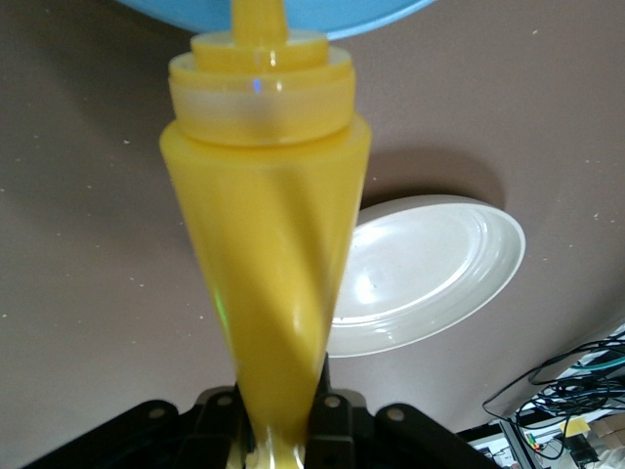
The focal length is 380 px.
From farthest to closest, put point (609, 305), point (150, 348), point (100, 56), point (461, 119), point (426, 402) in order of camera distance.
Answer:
1. point (426, 402)
2. point (609, 305)
3. point (150, 348)
4. point (461, 119)
5. point (100, 56)

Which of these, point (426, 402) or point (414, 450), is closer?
point (414, 450)

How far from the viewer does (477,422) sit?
3.264ft

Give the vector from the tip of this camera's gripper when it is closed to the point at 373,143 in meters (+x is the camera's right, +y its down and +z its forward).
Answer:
(0.043, -0.110, 0.041)

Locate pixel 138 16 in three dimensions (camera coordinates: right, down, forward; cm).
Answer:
(-6.5, -8.1, 13.7)

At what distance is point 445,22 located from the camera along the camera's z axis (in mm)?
164

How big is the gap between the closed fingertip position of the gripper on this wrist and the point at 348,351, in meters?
0.202

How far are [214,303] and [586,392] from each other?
0.989 meters

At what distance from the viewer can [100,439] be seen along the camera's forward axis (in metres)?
0.099

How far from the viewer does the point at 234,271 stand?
85 millimetres

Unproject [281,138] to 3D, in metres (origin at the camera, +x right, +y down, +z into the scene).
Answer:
(-0.007, -0.020, 0.076)

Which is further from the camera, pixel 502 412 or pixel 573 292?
pixel 502 412

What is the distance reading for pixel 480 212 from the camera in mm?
247

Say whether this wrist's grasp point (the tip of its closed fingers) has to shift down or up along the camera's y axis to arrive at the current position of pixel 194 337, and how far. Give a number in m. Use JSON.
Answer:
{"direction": "down", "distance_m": 0.027}

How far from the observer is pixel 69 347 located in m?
0.292

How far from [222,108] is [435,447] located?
9.5 cm

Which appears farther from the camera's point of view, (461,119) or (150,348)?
(150,348)

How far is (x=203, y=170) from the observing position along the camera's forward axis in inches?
2.94

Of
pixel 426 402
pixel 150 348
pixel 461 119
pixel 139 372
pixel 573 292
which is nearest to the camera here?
pixel 461 119

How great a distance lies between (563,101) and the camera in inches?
8.38

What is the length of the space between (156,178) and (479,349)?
486mm

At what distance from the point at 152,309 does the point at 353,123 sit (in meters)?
0.200

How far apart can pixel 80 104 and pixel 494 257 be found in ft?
0.938

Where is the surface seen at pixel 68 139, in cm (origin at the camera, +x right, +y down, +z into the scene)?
(-10.9, -4.3, 16.6)

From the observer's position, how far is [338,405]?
11.6 centimetres

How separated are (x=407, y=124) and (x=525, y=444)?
1077 mm

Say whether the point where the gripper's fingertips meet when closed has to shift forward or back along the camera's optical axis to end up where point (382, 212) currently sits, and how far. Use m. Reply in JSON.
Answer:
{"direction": "forward", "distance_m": 0.053}
